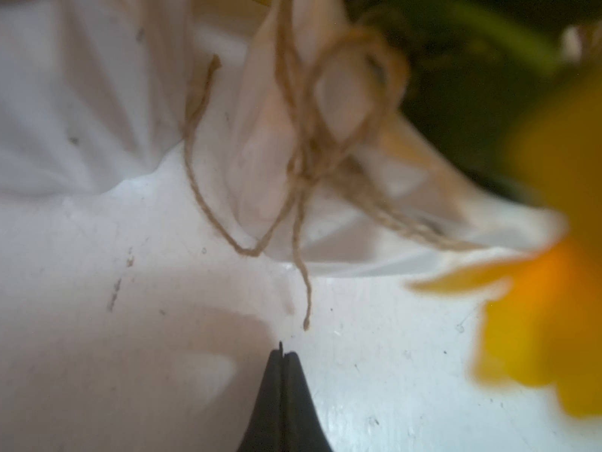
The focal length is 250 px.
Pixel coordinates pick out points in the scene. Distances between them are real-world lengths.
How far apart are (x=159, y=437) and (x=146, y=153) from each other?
3.47 inches

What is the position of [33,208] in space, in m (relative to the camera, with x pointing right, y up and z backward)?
(-0.089, 0.006, -0.077)

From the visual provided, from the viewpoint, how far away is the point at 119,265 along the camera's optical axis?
84 mm

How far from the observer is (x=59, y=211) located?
0.260 feet

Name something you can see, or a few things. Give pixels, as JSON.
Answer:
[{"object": "loose string", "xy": [304, 164]}]

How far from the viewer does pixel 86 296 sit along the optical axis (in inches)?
3.09

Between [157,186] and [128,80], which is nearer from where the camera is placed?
[128,80]

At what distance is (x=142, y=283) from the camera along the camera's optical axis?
0.282 ft

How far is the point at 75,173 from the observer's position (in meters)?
0.068

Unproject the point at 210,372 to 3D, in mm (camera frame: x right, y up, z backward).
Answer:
(-33, -50, -90)

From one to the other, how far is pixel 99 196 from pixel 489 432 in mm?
204

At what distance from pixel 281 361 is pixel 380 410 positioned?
0.059 m

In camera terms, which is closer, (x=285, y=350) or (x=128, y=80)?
(x=128, y=80)

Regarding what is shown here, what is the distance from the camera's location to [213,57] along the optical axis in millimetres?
114

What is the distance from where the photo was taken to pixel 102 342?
0.256 ft

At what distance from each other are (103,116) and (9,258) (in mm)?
57

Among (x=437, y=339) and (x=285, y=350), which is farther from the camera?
(x=437, y=339)

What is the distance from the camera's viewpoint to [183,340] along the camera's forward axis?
0.289ft
